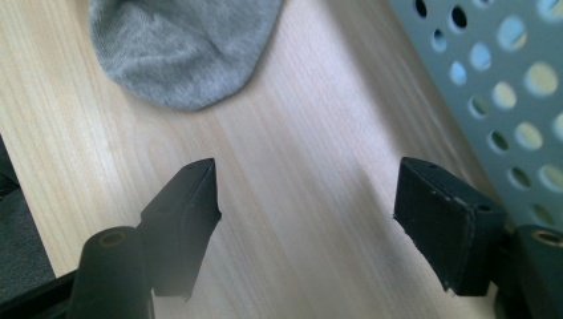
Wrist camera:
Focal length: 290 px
From where the camera is, is the spot at pixel (474, 218) the more distant one compared to the spot at pixel (67, 196)? Return a boolean. -> false
Would you say the spot at pixel (47, 129) is behind the spot at pixel (523, 67), depth-wise, from the camera's view? Return a boolean. -> true
What's the camera's distance to the spot at pixel (307, 35)? -> 14.2 cm
Please compute the straight-line distance between the spot at pixel (158, 255) and the spot at pixel (474, 218). -> 7.3 cm
Using depth, how far is the spot at pixel (307, 35) from the spot at pixel (328, 306)? -> 12.9 cm
